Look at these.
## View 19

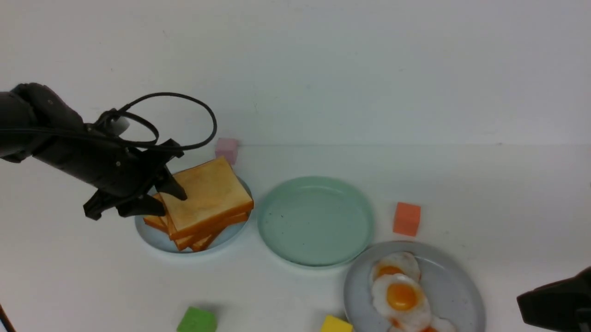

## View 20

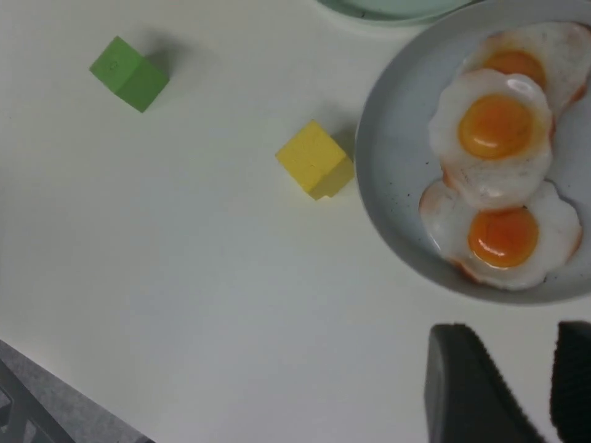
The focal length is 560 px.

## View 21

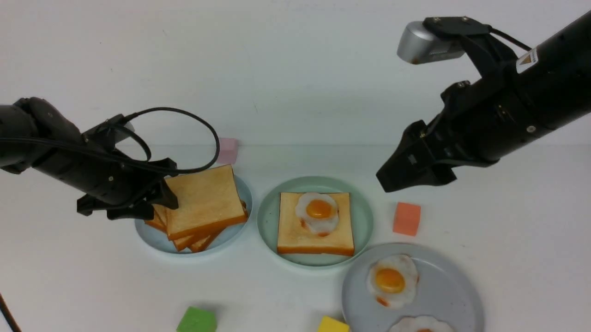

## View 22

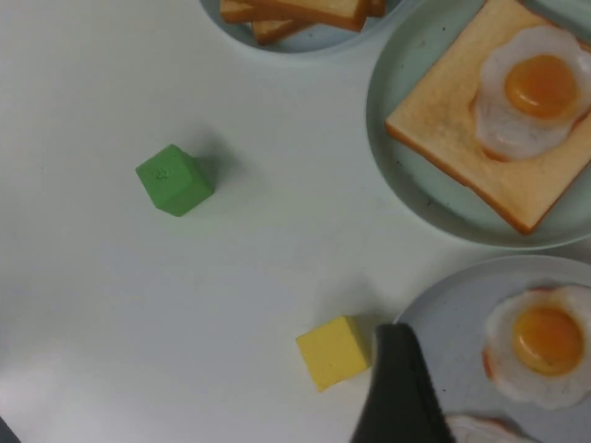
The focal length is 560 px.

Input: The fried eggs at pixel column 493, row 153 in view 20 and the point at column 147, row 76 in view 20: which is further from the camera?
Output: The point at column 147, row 76 in view 20
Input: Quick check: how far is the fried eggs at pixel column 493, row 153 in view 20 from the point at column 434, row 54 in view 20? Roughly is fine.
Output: Roughly 8 cm
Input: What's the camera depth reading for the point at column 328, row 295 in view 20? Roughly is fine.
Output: Roughly 36 cm
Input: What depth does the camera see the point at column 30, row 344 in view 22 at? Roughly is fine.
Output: Roughly 43 cm
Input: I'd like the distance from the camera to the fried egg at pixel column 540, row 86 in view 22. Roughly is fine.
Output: Roughly 34 cm
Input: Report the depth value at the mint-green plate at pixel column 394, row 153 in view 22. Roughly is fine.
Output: Roughly 38 cm
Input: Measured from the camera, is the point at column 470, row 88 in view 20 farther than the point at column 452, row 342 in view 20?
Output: Yes
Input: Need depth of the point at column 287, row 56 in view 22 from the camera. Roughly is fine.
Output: Roughly 40 cm
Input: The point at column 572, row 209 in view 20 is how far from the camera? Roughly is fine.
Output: Roughly 32 cm
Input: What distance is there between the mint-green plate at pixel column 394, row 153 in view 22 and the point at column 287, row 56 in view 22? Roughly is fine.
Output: Roughly 11 cm
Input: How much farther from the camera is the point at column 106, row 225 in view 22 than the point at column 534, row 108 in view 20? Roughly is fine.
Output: 11 cm
